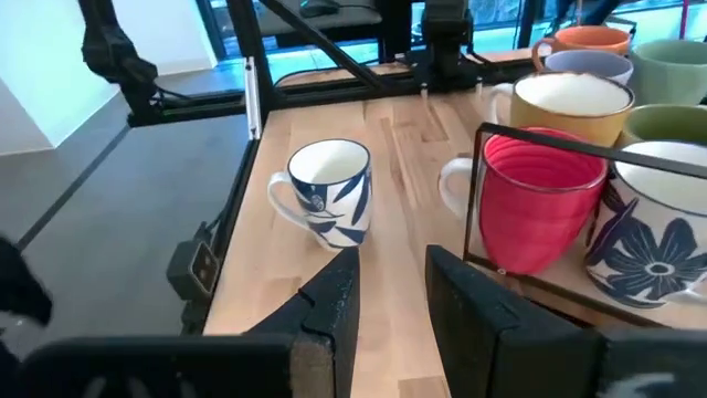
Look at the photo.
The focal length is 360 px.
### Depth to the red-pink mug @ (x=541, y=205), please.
roughly 246 mm

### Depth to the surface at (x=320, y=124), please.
roughly 652 mm

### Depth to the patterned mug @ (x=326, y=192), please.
roughly 339 mm

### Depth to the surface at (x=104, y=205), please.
roughly 2056 mm

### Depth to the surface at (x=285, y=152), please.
roughly 589 mm

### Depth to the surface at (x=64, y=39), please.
roughly 2786 mm

